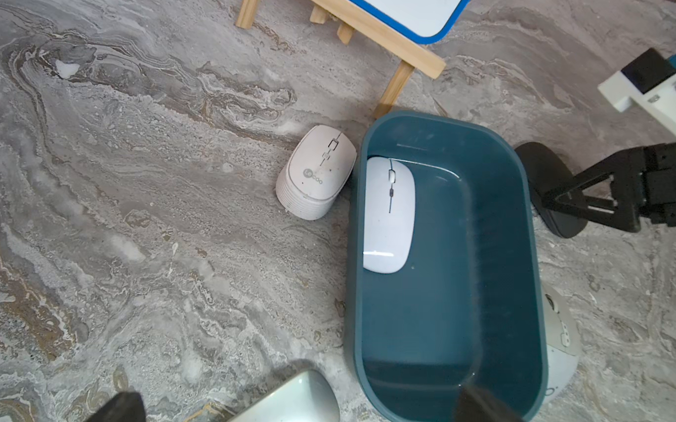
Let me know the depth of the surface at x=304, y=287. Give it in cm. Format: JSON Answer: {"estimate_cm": 30.5}
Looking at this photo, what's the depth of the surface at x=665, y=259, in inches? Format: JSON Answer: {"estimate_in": 17.3}
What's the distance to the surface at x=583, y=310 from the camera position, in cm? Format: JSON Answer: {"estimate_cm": 38.6}
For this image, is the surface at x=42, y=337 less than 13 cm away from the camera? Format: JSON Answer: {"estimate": false}
